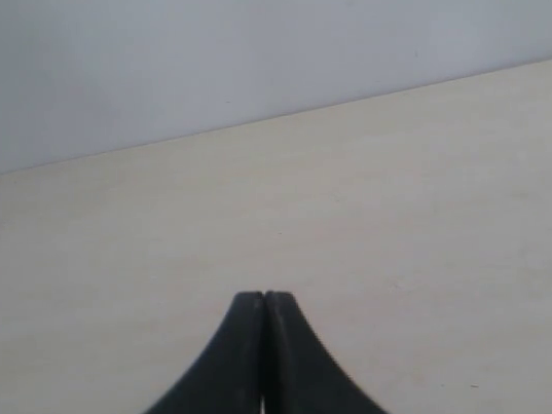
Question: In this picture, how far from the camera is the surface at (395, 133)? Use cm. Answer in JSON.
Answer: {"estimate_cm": 57.7}

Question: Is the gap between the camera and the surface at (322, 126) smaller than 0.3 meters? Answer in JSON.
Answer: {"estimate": false}

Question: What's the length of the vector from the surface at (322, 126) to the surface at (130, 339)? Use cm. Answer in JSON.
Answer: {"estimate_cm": 35.7}

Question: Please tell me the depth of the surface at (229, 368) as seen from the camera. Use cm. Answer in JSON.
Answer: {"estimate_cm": 8.3}

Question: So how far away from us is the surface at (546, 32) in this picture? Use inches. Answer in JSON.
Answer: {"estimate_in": 25.6}

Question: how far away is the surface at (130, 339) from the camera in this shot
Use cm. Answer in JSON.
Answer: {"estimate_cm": 38.7}

